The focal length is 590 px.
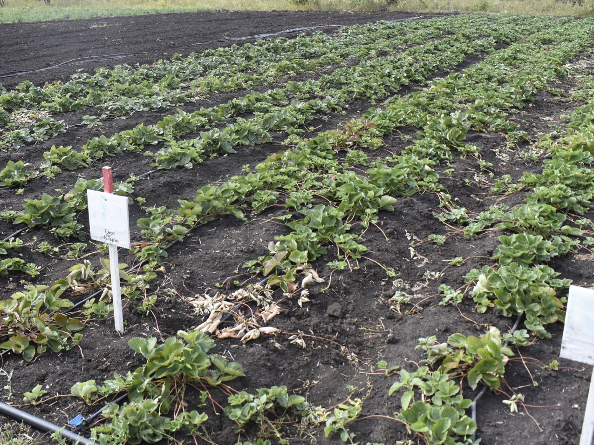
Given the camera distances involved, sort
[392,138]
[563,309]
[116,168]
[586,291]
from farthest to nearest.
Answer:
[392,138] > [116,168] > [563,309] > [586,291]

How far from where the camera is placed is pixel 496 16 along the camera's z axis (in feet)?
93.4

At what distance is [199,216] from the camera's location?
17.5ft

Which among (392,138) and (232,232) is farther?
(392,138)

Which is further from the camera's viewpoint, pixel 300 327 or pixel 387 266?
pixel 387 266

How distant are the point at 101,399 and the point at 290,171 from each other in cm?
346

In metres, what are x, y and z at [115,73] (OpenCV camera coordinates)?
(-3.55, -2.92, 11.31)

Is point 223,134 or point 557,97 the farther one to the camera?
point 557,97

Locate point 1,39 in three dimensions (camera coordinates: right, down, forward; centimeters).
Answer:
(-933, -580, 1791)

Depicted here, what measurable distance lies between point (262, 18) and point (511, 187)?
2302cm

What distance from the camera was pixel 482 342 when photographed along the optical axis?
3.32 meters

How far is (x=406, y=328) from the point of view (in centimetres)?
395

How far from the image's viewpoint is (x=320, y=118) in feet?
29.6

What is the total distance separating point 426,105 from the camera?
366 inches

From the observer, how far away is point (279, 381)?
3.50 m

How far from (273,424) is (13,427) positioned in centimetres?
136

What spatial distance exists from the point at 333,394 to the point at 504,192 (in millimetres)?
3692

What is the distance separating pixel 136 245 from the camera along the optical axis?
4837mm

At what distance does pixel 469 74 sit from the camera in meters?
12.0

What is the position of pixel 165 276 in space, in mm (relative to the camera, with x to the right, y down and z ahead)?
(-1012, 412, 4485)

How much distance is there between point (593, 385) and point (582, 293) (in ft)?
1.42

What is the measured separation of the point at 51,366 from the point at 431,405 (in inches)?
87.3

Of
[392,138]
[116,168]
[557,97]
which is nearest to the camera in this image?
[116,168]
